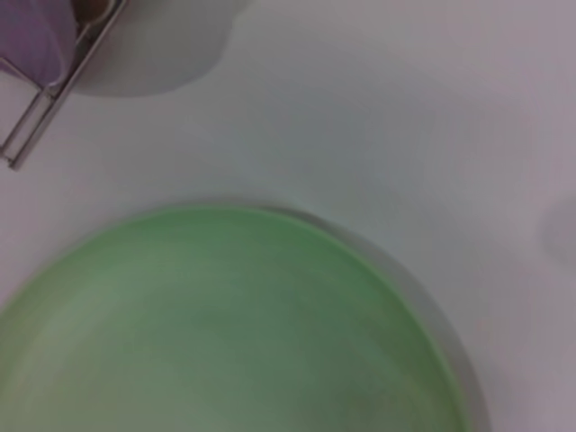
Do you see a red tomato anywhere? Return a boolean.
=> False
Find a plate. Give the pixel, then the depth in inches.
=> (225, 333), 8.8 inches
